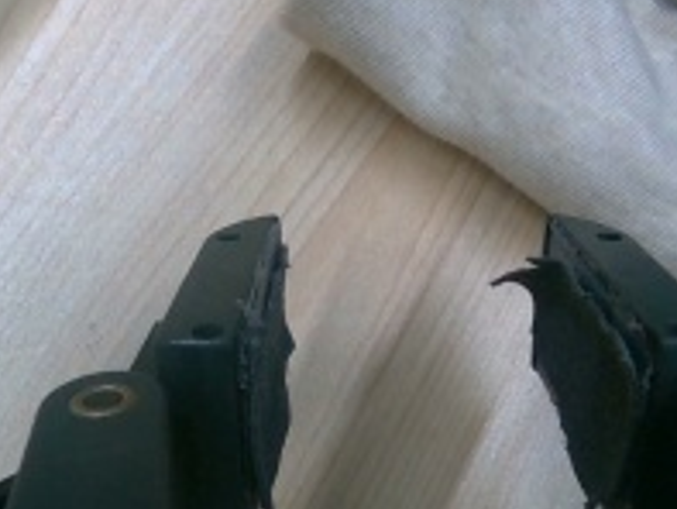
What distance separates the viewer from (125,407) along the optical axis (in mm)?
69

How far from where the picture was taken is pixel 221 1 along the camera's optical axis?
0.137 meters

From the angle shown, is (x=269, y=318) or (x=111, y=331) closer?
(x=269, y=318)

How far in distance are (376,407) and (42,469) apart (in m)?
0.066

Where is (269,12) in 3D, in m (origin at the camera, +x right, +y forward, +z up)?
(-0.012, 0.137, 0.044)

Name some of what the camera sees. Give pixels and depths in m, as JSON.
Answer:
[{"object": "cloth", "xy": [592, 67], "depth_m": 0.119}]

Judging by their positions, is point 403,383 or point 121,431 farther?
point 403,383

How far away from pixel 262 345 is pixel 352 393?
3.9 cm

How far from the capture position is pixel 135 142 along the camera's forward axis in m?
0.128

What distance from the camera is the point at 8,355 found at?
11.7cm

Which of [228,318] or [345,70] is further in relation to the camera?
[345,70]

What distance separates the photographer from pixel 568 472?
0.390 ft

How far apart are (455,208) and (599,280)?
50mm

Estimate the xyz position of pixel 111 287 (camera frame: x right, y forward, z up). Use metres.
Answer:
(-0.037, 0.121, -0.005)

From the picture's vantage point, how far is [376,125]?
0.435ft

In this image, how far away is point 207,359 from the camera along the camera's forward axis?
0.073 meters

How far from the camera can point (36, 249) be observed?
0.122 m

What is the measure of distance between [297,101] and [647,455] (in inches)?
3.41
